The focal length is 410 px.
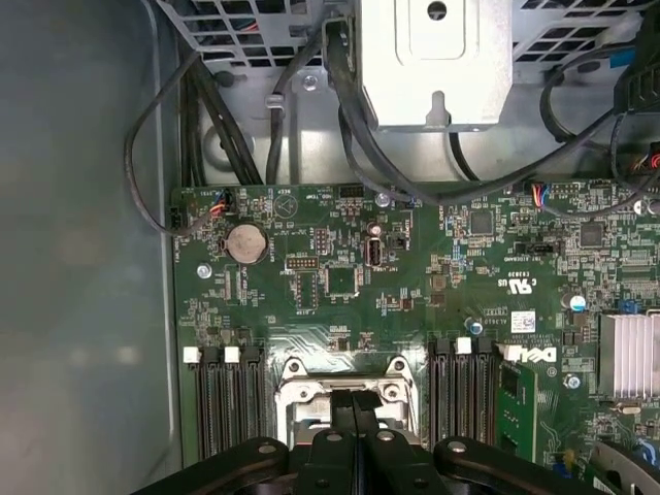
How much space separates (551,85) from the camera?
20.1 cm

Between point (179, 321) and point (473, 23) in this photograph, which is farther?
point (179, 321)

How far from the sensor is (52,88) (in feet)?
0.42

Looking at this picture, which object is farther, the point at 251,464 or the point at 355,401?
the point at 355,401

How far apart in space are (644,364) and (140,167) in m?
0.27

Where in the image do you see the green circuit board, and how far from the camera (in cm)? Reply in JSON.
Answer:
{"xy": [413, 299], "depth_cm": 21.6}

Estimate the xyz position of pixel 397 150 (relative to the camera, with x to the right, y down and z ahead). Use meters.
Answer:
(0.039, -0.056, 0.225)

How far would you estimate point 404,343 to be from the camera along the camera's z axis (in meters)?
0.22

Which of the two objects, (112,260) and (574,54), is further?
(574,54)

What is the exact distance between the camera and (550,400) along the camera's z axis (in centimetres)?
21.9

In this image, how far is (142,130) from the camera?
188mm

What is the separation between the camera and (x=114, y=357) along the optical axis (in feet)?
0.53

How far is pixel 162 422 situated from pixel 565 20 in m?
0.26

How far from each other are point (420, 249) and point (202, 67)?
0.484ft

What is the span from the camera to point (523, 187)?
0.20m

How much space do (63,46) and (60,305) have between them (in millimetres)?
86

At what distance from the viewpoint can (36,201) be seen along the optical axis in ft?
0.40

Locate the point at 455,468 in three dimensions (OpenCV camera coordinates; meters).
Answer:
(0.032, 0.055, 0.103)
